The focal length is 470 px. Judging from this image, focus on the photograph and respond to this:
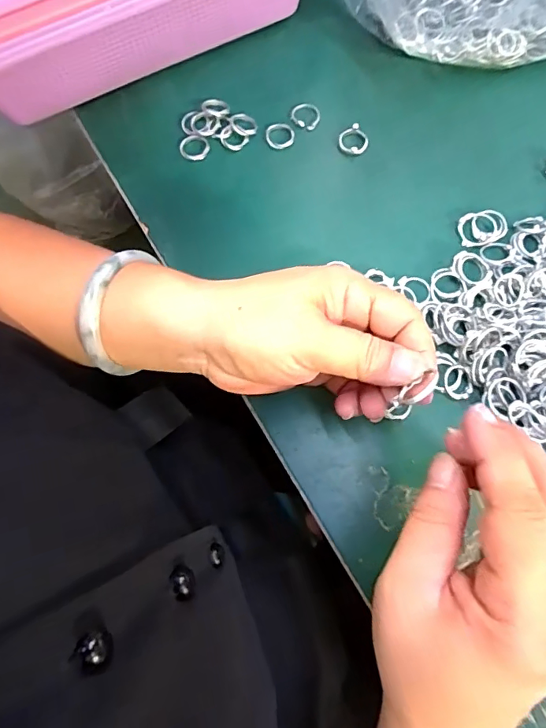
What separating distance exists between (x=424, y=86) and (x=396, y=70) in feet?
0.08

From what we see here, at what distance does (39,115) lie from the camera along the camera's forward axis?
1.095 ft

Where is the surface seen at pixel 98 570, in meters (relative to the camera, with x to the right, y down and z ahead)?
(-0.059, 0.068, 0.168)

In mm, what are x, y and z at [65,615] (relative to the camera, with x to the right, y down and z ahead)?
(-63, 75, 153)

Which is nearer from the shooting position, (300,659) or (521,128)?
(300,659)

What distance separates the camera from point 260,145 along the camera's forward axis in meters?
0.33

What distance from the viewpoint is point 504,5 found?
32.0 cm

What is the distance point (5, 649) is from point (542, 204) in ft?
1.20

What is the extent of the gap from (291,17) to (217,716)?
447 millimetres

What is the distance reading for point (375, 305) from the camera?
0.22m

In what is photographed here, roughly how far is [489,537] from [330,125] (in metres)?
0.29

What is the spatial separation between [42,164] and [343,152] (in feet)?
2.58

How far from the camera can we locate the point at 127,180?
32.9cm

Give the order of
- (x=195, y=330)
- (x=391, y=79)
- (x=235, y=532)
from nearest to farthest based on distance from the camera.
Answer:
(x=195, y=330), (x=235, y=532), (x=391, y=79)

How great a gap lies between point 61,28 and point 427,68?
0.26 m

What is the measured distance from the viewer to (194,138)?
333mm

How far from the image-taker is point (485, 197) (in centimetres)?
31.8

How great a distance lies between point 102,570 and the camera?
169 millimetres

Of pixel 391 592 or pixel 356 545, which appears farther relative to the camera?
pixel 356 545

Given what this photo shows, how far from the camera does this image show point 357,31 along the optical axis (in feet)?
1.15

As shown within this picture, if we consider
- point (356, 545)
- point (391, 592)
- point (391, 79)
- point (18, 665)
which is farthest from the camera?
point (391, 79)

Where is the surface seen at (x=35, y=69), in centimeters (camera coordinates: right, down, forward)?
(-15.2, -18.9, 28.1)
